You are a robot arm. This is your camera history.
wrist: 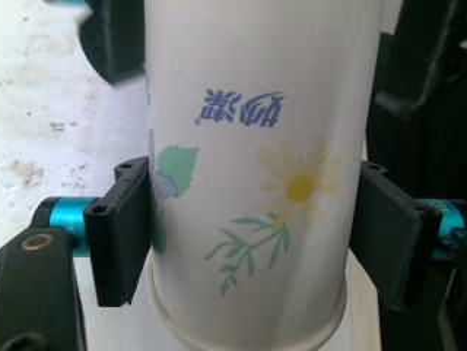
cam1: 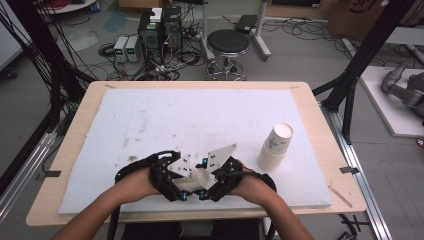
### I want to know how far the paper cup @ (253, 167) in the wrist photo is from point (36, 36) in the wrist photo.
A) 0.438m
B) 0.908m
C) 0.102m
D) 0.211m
D) 0.211m

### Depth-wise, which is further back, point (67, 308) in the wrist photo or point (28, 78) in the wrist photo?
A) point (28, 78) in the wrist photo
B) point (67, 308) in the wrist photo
A) point (28, 78) in the wrist photo

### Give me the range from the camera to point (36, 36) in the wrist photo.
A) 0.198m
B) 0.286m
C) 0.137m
A) 0.198m

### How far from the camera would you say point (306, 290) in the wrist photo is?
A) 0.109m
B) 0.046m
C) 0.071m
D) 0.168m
C) 0.071m

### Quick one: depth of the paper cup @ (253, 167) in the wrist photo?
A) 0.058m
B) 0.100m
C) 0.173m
A) 0.058m

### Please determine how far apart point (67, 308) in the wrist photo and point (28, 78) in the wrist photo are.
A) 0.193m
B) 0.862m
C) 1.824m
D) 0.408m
A) 0.193m

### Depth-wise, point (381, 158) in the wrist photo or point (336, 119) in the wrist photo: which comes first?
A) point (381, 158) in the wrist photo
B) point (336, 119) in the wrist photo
B) point (336, 119) in the wrist photo

